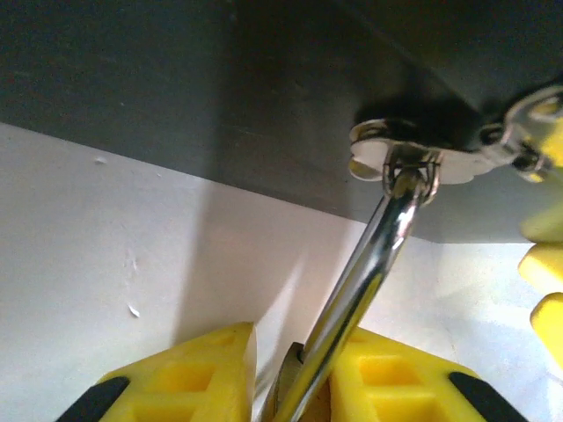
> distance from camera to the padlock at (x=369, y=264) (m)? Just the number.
0.056
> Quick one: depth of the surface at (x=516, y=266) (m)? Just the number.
0.221
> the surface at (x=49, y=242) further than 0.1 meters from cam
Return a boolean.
False
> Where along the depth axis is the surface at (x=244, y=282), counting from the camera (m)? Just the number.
0.101
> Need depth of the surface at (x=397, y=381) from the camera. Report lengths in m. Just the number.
0.071
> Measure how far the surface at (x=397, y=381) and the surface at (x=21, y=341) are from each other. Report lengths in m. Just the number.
0.077
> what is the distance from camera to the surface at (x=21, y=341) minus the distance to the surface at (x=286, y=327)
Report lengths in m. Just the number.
-0.039
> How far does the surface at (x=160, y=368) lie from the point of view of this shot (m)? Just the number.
0.067
